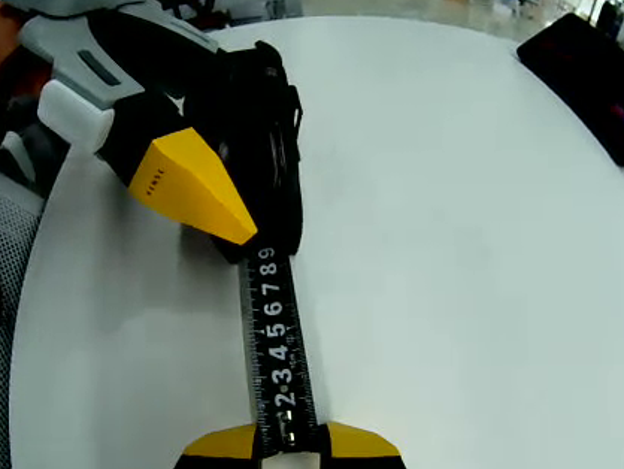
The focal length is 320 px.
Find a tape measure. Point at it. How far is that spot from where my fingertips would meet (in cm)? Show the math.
Where the fingertips would meet: at (301, 415), depth ≈ 12.5 cm
Tape measure: at (279, 377), depth ≈ 11.5 cm
Forward = object depth − fingertip depth = 11.5 − 12.5 = -1.0 cm
Right of the fingertips ≈ -0.8 cm
Down from the fingertips ≈ -2.1 cm
Straight-line distance = √(forward² + right² + down²) = √((-1.0)² + (-0.8)² + (-2.1)²) = 2.5 cm
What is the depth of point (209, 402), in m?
0.131
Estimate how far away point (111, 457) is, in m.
0.118
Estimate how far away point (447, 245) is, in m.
0.154
